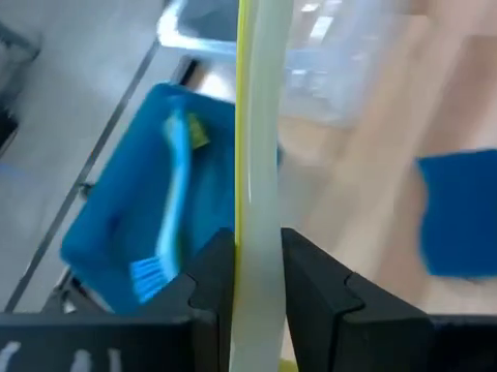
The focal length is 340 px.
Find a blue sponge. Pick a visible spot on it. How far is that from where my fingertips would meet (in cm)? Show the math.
Where the fingertips would meet: at (261, 247), depth ≈ 11.0 cm
Blue sponge: at (468, 177), depth ≈ 28.4 cm
Ahead = object depth - fingertip depth = 28.4 - 11.0 = 17.4 cm
Right of the fingertips ≈ 19.3 cm
Down from the fingertips ≈ -2.9 cm
Total distance = √(ahead² + right² + down²) = √(17.4² + 19.3² + (-2.9)²) = 26.1 cm
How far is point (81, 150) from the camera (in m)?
2.06
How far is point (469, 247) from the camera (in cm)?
26.8
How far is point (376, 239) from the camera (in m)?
0.32
